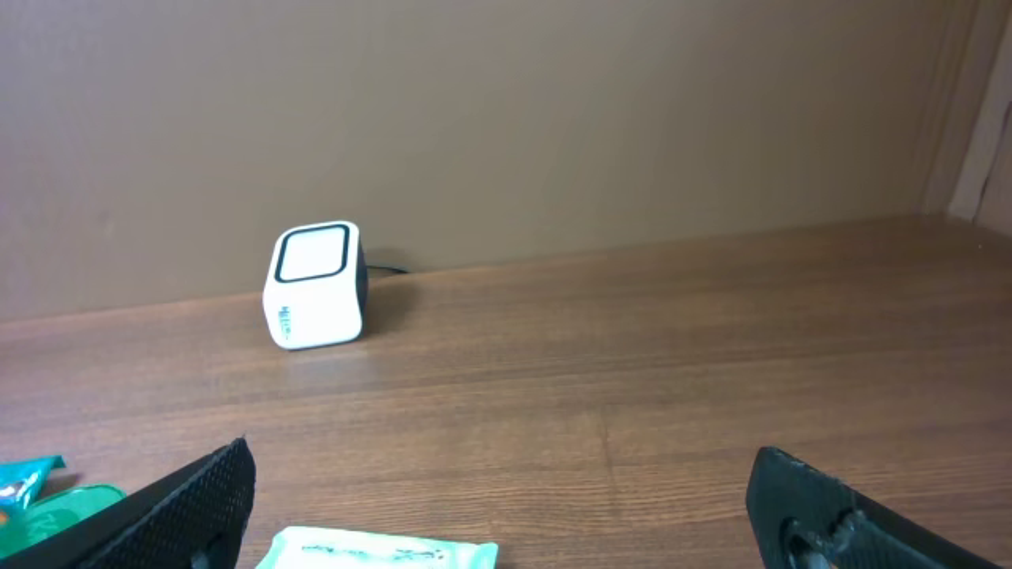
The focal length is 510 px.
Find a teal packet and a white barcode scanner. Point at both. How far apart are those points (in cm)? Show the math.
Teal packet: pixel (313, 546), depth ≈ 26.8 cm
White barcode scanner: pixel (318, 275), depth ≈ 49.4 cm
Difference across the image ≈ 16.5 cm
Depth difference = 49.4 − 26.8 = 22.6 cm
Total distance = √(difference across the image² + depth difference²) = √(16.5² + 22.6²) = 28.0 cm
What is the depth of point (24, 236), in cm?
60.5
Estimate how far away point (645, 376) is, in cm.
40.3
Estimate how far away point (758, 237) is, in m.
0.611
